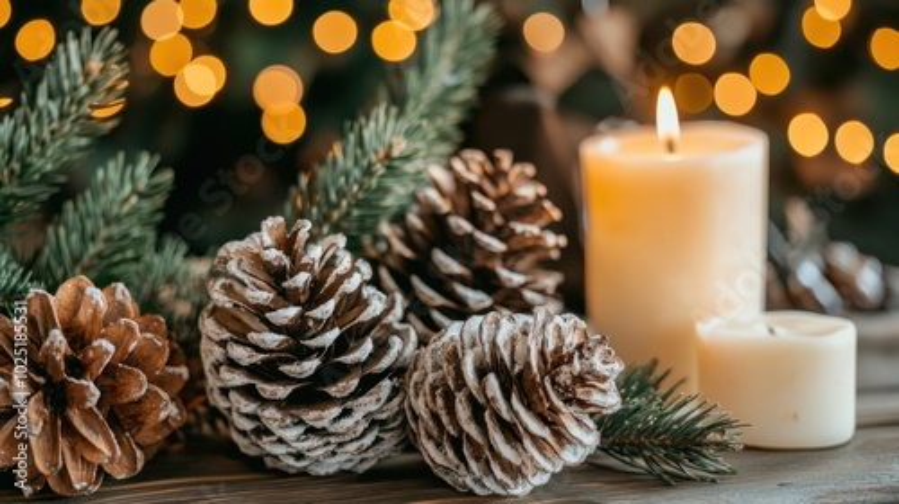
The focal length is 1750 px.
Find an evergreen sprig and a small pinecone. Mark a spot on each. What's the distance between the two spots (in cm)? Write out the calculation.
Evergreen sprig: pixel (667, 431), depth ≈ 60.3 cm
Small pinecone: pixel (304, 351), depth ≈ 59.4 cm
Difference in the image plane ≈ 12.8 cm
Depth difference = 60.3 - 59.4 = 0.9 cm
Total distance = sqrt(difference in the image plane^2 + depth difference^2) = sqrt(12.8^2 + 0.9^2) = 12.8 cm
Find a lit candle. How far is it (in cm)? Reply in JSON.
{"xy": [675, 231], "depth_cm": 67.2}
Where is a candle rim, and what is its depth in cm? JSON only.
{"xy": [680, 155], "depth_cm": 68.3}
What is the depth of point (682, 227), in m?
0.672
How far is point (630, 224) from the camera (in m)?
0.676
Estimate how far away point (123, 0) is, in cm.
93.5
